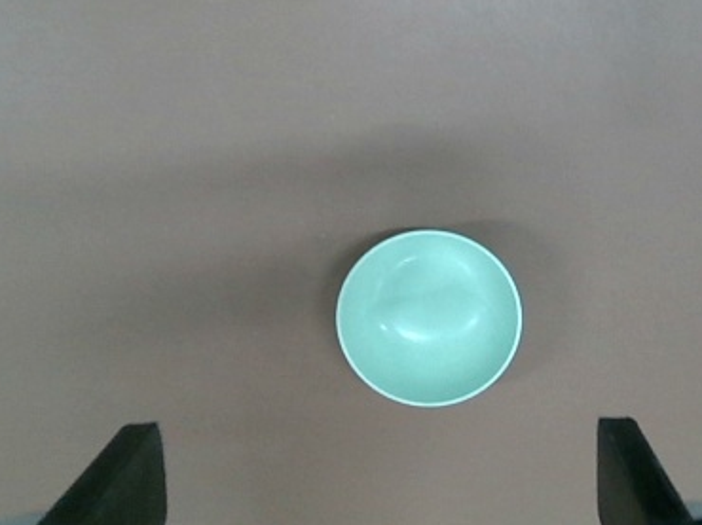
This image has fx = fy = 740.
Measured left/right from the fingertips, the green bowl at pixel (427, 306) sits 1.3 cm to the right.
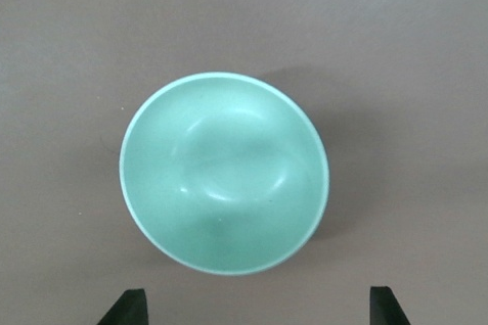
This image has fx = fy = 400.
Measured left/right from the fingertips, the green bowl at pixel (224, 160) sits 3.2 cm to the left.
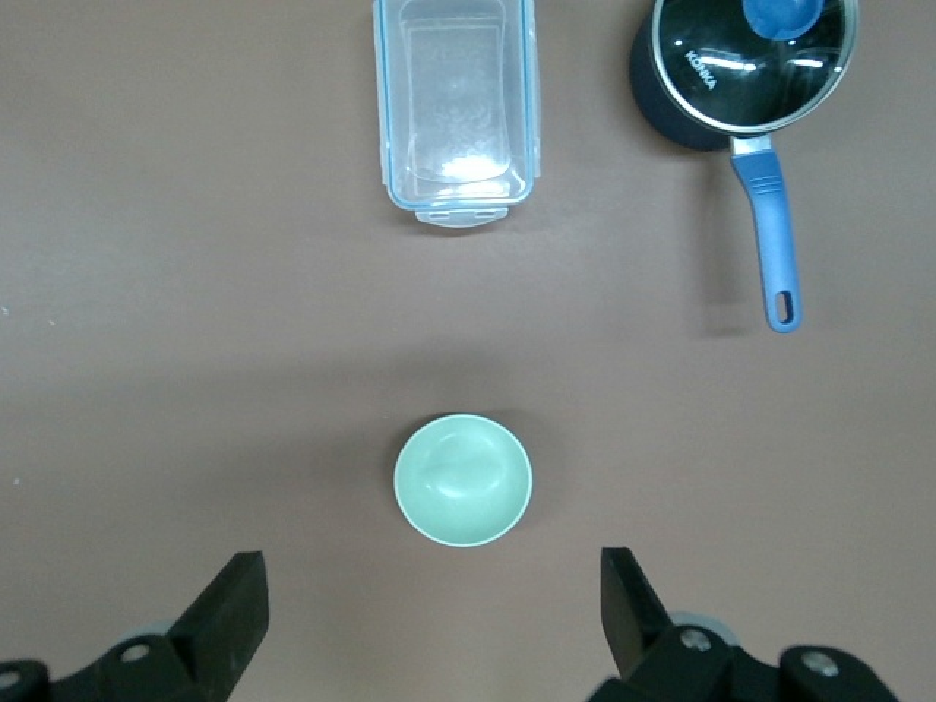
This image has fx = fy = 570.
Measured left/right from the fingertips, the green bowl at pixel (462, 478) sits 0.5 cm to the right.
